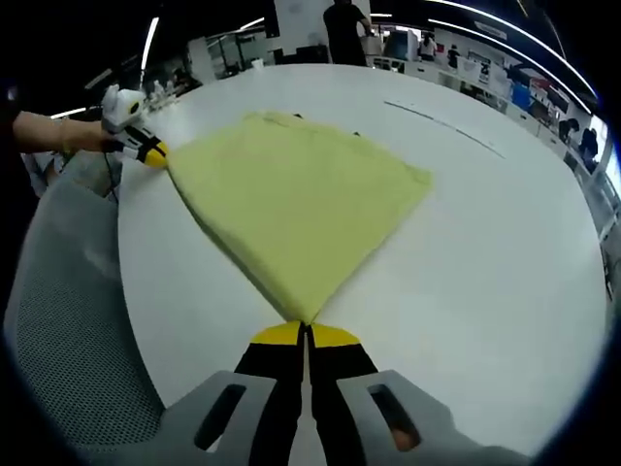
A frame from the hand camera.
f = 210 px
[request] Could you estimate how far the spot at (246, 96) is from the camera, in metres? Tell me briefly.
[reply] Approximately 0.524 metres.
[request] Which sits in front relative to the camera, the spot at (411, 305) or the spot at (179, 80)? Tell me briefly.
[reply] the spot at (411, 305)
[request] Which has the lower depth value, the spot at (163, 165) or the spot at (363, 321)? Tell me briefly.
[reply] The spot at (363, 321) is the nearer one.
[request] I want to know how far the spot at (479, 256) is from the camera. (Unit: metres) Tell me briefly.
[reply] It's 0.134 metres away.
